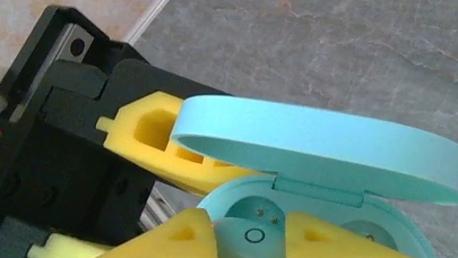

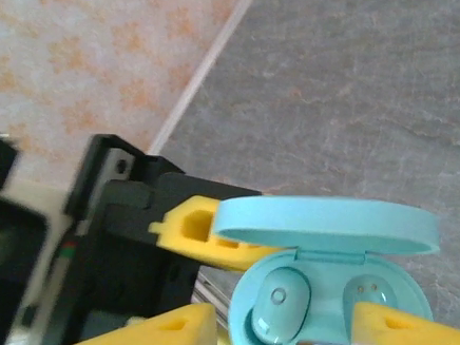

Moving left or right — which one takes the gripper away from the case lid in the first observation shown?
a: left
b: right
a: left
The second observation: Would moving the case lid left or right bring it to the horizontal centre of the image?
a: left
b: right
a: left
